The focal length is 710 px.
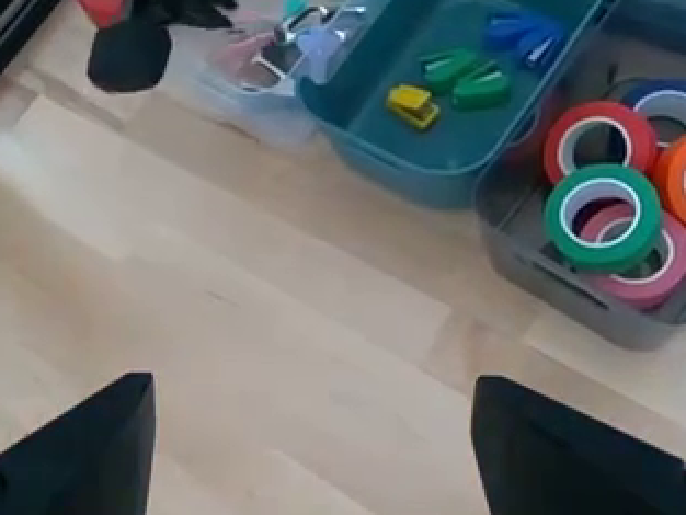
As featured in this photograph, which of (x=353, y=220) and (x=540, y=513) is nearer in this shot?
(x=540, y=513)

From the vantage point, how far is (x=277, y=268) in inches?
20.55

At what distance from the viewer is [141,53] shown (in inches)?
18.83

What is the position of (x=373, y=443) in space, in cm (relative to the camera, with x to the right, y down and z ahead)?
(1.8, 11.9, 45.9)

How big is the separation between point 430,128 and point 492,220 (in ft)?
0.31

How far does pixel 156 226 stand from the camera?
55.7 cm

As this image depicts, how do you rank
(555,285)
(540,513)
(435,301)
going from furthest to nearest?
(435,301) > (555,285) > (540,513)

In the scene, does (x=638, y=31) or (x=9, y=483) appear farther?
(x=638, y=31)

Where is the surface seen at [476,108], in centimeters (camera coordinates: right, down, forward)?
(9.5, -10.8, 54.0)

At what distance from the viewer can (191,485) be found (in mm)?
467

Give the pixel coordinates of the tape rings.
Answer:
(643, 189)

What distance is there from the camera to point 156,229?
556 mm

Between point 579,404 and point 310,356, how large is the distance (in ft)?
0.56

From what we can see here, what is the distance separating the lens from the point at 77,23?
2.201ft

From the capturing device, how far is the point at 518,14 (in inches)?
21.93

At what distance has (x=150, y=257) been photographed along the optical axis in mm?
546

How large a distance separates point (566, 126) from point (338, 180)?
162mm

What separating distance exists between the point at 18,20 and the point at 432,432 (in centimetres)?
54.7
